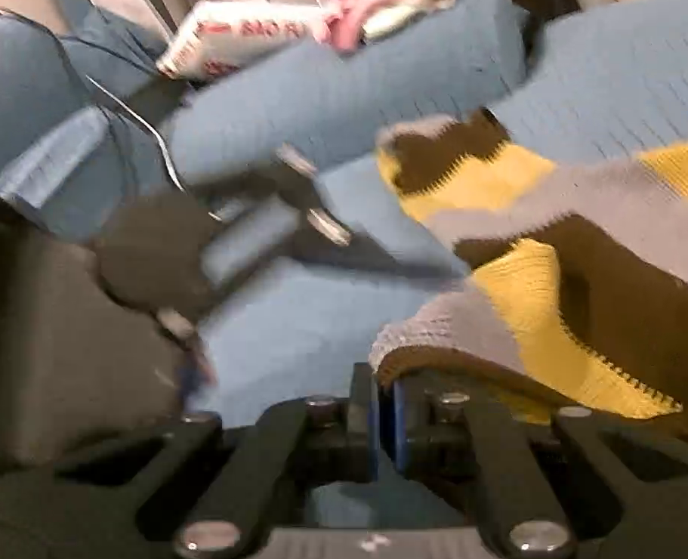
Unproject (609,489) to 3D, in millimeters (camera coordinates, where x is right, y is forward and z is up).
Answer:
(37, 67, -29)

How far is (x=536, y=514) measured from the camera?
6.4 centimetres

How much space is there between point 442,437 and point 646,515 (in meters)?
0.043

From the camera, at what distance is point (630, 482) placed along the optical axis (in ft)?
0.218

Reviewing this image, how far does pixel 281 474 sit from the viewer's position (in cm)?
7.8

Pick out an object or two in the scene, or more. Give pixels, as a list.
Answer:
- sofa [337, 97]

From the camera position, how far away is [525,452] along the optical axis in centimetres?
8.0

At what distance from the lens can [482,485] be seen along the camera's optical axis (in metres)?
0.074

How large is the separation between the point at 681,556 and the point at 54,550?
75 mm

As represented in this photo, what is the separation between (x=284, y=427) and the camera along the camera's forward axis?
0.298 ft

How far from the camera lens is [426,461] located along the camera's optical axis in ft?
0.320

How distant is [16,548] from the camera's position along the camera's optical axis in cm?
5.4

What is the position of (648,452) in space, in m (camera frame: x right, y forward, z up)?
(0.049, 0.077, -0.028)
